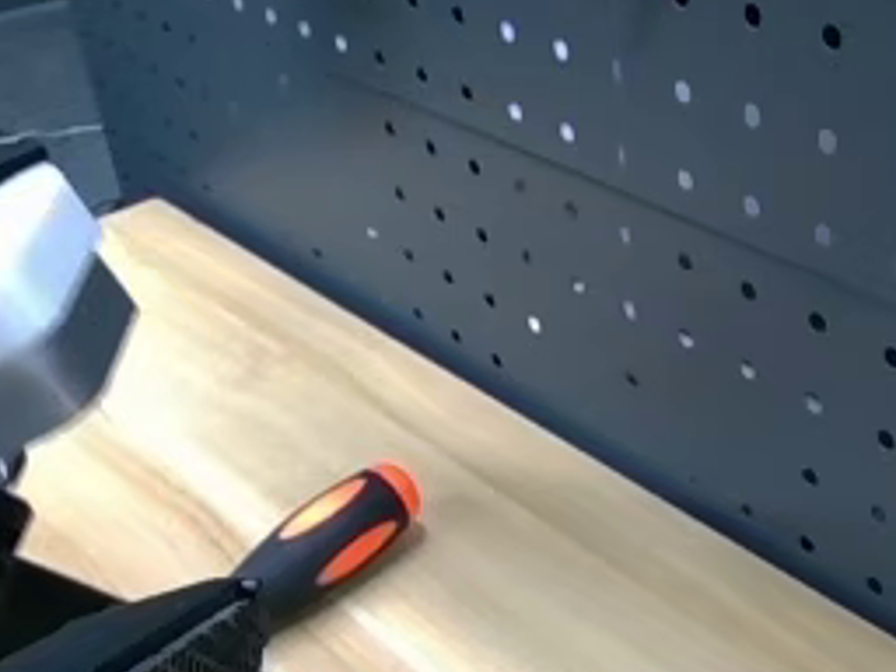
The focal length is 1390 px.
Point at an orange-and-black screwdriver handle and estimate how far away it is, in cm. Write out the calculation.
Location: (351, 526)
Edges: (308, 505), (360, 576)
Span in the image = sqrt((360 - 308)^2 + (576 - 505)^2) = 88 px
Real span: about 2.7 cm
Depth = focal length * real span / span in the image = 1390 * 2.7 / 88 = 42.6 cm
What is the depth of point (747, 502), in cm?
44.7
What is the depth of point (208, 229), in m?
0.66
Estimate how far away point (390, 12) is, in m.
0.47
